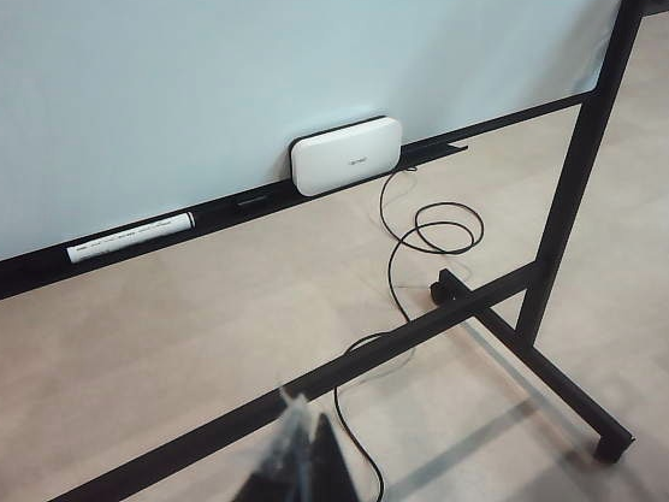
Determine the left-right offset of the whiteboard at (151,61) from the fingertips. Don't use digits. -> left: sixteen centimetres
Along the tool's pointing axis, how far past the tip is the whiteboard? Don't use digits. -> thirty-eight centimetres
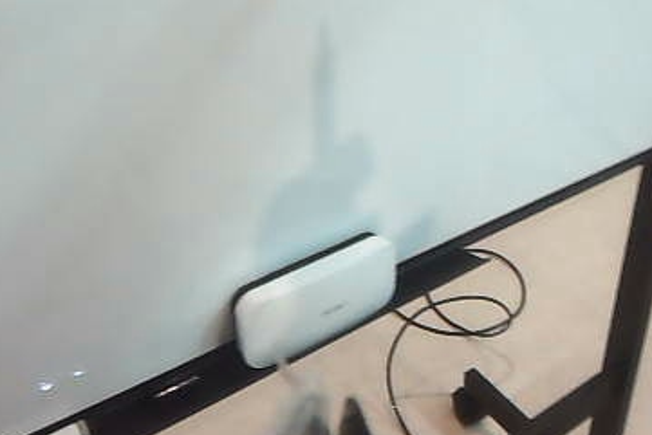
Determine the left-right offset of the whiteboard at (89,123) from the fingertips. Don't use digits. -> left: seventeen centimetres
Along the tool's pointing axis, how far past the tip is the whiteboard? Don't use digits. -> thirty-two centimetres
